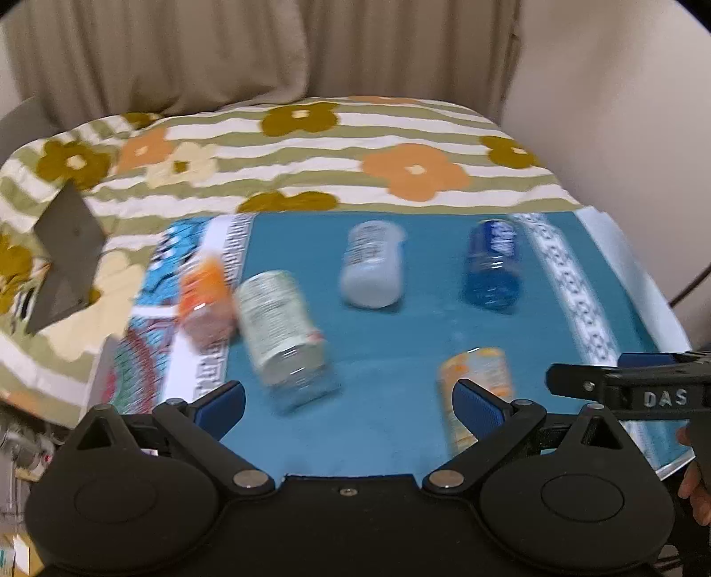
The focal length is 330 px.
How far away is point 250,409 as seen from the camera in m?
0.275

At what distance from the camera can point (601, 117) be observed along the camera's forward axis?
2.204ft

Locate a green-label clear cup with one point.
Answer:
(282,333)

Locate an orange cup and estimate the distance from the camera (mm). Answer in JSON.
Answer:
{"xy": [205, 300], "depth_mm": 274}

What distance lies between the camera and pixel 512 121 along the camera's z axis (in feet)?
3.753

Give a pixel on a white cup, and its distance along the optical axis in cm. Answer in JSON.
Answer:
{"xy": [373, 266], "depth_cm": 29.8}

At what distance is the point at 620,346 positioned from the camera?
0.313 meters

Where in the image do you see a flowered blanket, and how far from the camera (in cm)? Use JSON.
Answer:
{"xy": [400, 164], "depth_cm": 82.1}

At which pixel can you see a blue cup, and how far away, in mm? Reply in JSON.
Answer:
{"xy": [493, 264], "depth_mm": 301}

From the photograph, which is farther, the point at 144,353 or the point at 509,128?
the point at 509,128

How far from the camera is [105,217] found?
715 mm

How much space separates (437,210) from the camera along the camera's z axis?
723 mm

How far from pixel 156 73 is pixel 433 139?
1.175m

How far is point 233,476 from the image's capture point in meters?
0.060

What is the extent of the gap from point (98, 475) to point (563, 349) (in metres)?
0.396

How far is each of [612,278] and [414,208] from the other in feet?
1.506

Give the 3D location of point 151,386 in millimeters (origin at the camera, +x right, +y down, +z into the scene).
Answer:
(-194, 78, 279)

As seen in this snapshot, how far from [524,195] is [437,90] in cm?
84.1

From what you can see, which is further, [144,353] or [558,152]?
[558,152]

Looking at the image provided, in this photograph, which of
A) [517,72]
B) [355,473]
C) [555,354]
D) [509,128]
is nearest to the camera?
[355,473]

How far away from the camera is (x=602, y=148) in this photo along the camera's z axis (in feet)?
2.342

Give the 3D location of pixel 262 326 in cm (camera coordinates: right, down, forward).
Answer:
(-6.8, 1.4, 25.8)

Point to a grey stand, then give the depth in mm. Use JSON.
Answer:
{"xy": [67, 249], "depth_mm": 490}
